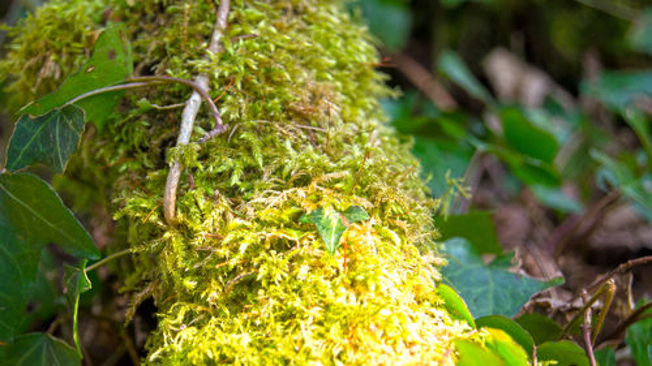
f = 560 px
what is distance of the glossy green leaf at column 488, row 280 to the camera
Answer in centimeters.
26.6
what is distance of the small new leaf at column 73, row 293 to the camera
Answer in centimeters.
21.7
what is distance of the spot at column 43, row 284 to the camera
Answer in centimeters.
29.0
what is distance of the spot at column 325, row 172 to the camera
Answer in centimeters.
22.0
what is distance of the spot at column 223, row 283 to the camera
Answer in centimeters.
19.8
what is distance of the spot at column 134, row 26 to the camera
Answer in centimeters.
28.2
